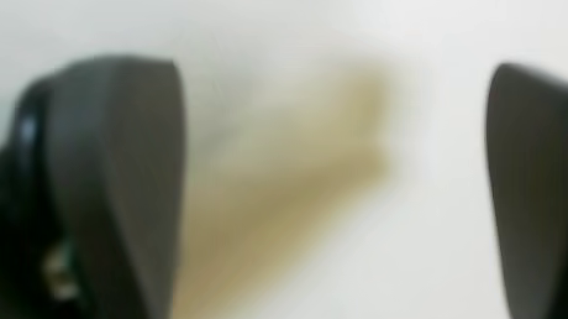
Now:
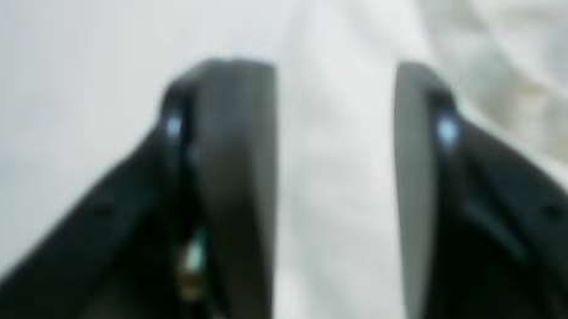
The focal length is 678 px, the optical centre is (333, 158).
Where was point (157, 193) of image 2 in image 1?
on the gripper
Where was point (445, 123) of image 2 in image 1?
on the gripper
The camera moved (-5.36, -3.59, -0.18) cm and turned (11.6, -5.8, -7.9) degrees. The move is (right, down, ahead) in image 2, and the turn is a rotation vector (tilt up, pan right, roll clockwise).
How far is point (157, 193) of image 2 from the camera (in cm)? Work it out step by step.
Match in image 1: it moves with the camera, so can't triangulate
Depth by eye ≈ 8.8 cm
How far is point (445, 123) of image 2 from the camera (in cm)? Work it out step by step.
Match in image 1: it moves with the camera, so can't triangulate
Depth by eye ≈ 9.2 cm
